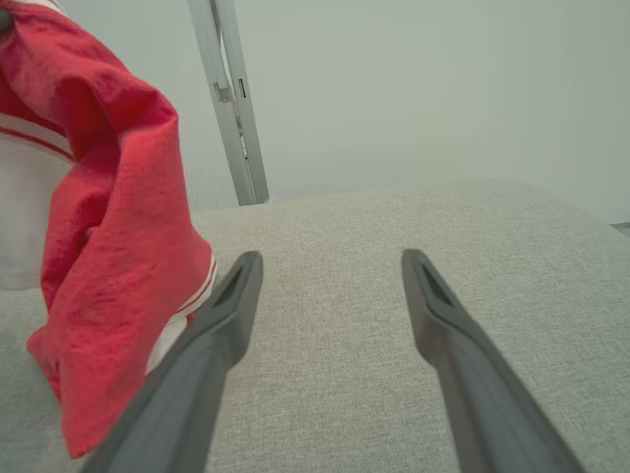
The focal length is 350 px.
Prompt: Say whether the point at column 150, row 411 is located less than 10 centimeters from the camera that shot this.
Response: yes

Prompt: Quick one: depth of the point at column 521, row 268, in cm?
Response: 31.1 centimeters, roughly.

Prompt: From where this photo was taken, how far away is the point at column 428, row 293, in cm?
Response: About 9.2 centimeters from the camera.

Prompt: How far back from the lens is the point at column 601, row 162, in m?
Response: 0.775 meters.

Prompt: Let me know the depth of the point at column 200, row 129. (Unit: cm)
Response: 67.7 centimeters, roughly.

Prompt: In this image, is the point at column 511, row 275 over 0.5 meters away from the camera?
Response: no

